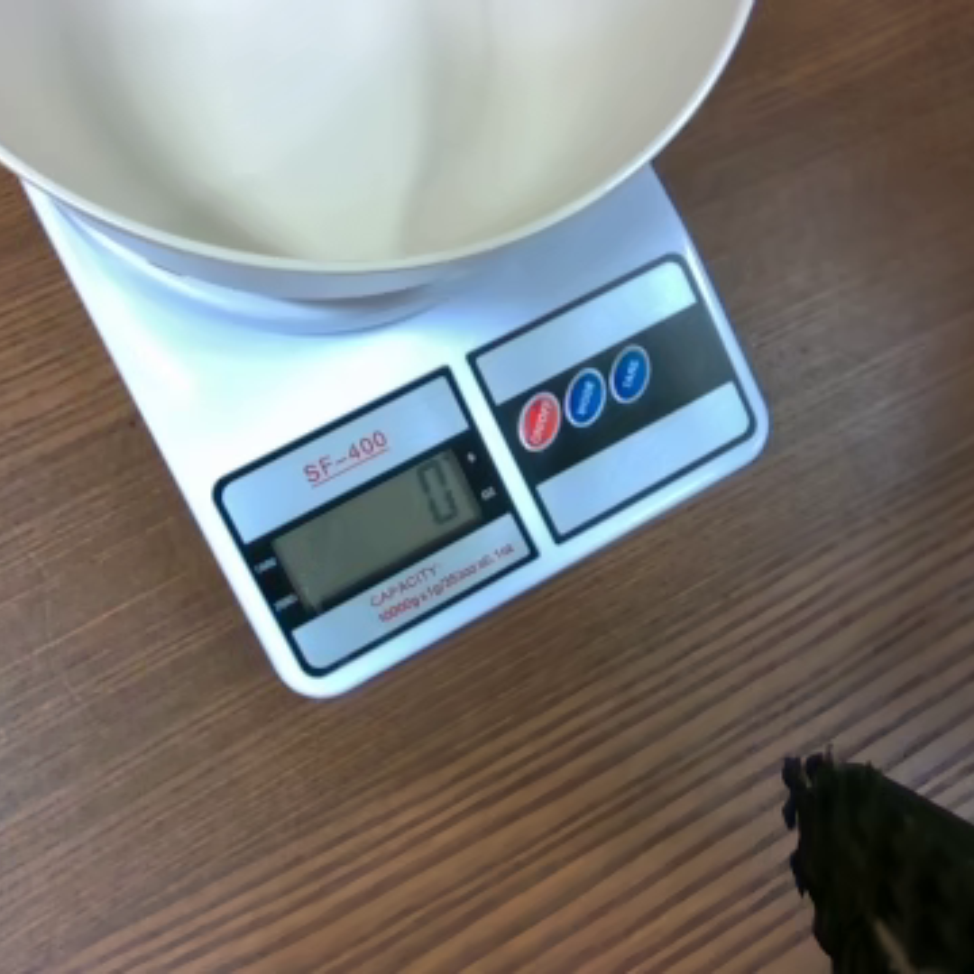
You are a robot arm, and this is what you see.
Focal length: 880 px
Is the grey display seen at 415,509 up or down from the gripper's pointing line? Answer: Down
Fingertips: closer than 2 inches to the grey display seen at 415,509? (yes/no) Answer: No
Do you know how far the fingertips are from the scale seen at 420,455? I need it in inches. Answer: Roughly 5.4 inches
